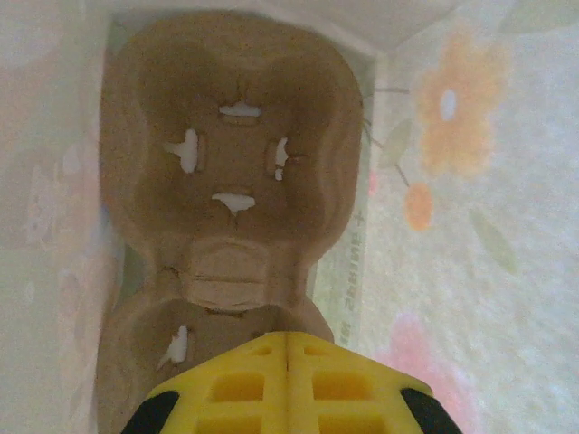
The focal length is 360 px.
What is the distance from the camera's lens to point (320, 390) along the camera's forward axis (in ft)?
0.232

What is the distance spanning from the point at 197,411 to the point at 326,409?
0.021 meters

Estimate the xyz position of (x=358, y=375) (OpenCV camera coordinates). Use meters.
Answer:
(0.015, 0.031, 0.070)

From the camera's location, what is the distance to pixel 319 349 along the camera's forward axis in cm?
8.0

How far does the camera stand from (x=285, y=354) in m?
0.077

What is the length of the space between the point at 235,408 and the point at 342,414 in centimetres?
1.8

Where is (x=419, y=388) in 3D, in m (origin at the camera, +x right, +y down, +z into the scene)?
(0.024, 0.031, 0.063)

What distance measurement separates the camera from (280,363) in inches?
2.89

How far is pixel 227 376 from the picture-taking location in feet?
0.231

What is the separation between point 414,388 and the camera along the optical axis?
64 mm

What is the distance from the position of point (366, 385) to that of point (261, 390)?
2.0cm

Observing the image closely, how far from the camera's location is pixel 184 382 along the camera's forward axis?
66mm

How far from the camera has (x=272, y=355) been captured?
0.077 m

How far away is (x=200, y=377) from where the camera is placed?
0.068 meters

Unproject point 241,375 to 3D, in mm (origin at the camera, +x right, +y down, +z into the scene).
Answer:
(-9, 31, 71)
